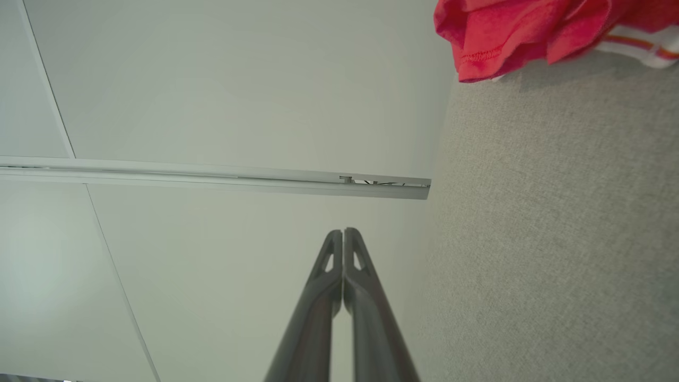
Between the surface at (321, 16) and the surface at (46, 152), which is further from where the shot was taken? Reply in plain English.

Probably the surface at (46, 152).

Where along the depth axis is the garment at (499, 32), counting from the camera? Measure in m. Reply in plain English.

I'd say 0.166 m.

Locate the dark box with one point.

I can't tell, because I don't see any dark box.

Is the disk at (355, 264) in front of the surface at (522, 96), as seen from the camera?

I don't see the disk anywhere in the frame.

